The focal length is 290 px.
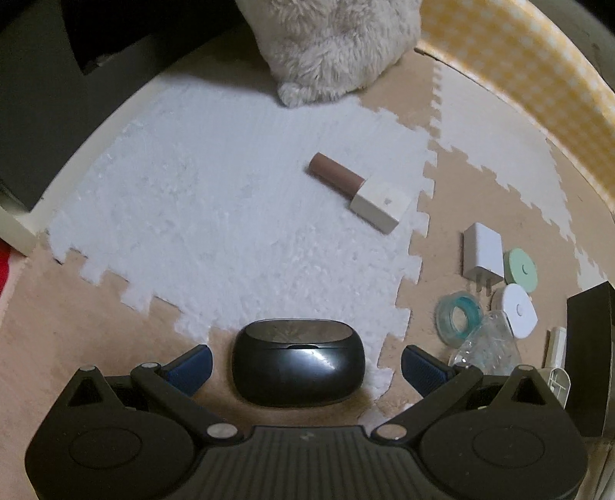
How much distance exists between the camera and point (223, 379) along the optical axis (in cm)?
16.2

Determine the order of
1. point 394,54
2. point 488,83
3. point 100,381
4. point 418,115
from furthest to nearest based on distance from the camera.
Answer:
point 488,83
point 418,115
point 394,54
point 100,381

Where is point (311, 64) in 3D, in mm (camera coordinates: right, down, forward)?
(5, -187, 196)

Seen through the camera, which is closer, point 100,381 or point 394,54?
point 100,381

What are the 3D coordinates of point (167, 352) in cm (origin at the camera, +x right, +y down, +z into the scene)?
(-8.6, 4.4, 15.9)

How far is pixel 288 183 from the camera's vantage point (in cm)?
20.8

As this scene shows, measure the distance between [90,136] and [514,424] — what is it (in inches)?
13.44

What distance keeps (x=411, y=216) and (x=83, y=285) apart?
10.21 inches

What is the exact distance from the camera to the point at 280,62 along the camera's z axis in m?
0.19

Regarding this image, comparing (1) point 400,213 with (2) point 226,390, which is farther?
(1) point 400,213

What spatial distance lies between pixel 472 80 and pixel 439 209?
15.59 inches

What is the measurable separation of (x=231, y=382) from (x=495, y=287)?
0.23 metres

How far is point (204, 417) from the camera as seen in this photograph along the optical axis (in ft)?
0.22

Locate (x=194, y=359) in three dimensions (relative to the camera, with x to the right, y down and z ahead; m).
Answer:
(-0.050, 0.035, 0.117)

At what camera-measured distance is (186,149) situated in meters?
0.20

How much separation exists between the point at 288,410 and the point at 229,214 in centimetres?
13.4

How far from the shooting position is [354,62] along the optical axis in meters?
0.21

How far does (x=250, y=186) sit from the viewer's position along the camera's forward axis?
0.20 meters

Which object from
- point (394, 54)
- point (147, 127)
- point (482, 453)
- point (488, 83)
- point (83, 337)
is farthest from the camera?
point (488, 83)

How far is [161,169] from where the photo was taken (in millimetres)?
193

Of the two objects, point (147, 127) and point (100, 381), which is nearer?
point (100, 381)

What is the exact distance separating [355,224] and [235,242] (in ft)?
0.29

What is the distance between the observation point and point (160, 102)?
0.705 ft
